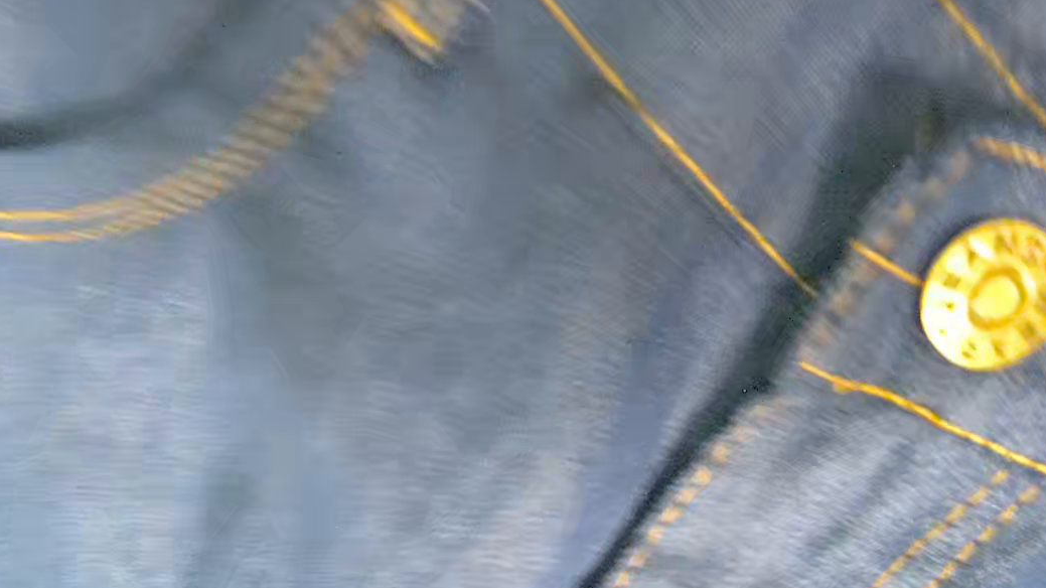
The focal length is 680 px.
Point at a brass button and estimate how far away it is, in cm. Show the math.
Position in the image: (993, 292)
Edge pixels: (1029, 223), (1044, 345)
Size in the image = √((1044 − 1029)² + (345 − 223)²) = 123 px
Real size ≈ 1.8 cm
Depth = focal length × real size / size in the image = 680 × 1.8 / 123 = 10.0 cm
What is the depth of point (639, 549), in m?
0.133
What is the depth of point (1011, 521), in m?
0.117
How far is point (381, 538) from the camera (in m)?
0.147
